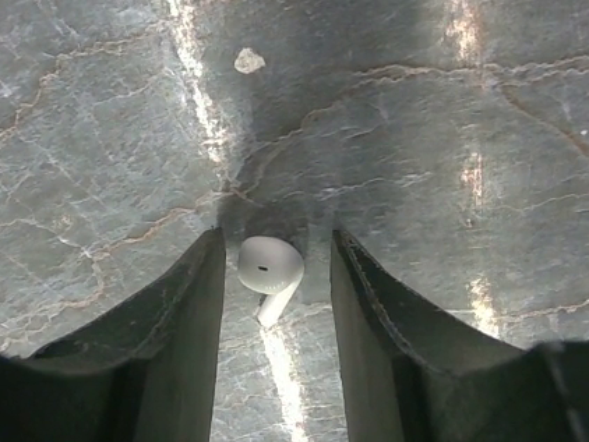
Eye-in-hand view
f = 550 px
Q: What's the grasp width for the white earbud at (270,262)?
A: 1.7 centimetres
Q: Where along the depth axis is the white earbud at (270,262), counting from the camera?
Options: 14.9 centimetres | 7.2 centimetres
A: 14.9 centimetres
